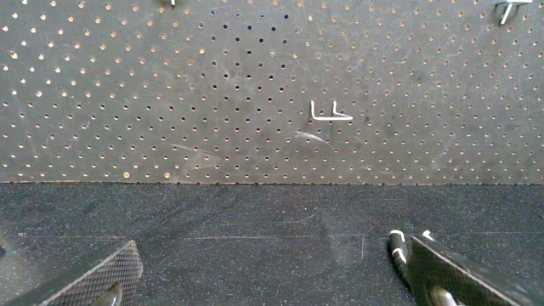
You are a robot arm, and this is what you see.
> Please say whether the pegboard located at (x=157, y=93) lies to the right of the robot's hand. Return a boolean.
False
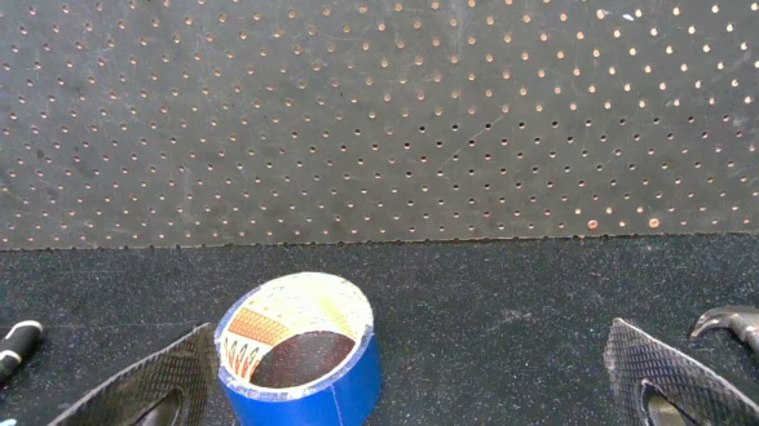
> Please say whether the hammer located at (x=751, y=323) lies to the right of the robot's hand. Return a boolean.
True
